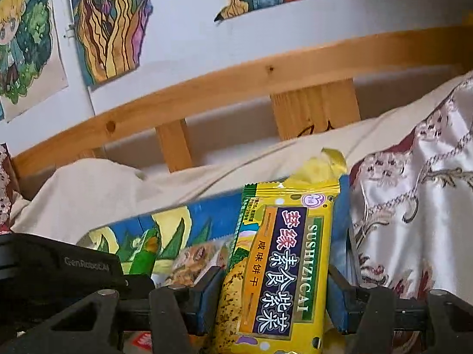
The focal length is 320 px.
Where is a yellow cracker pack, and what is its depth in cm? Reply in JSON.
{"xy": [272, 301], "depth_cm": 12.5}
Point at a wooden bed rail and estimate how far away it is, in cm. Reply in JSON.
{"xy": [308, 84], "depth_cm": 42.3}
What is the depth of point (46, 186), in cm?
45.8
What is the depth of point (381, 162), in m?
0.306
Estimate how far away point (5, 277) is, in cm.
8.8
